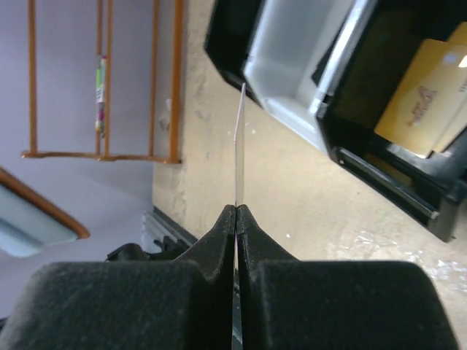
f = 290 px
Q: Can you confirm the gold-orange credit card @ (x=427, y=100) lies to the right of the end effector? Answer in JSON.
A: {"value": true}
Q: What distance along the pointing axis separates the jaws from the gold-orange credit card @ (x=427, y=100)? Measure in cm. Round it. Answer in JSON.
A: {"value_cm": 11}
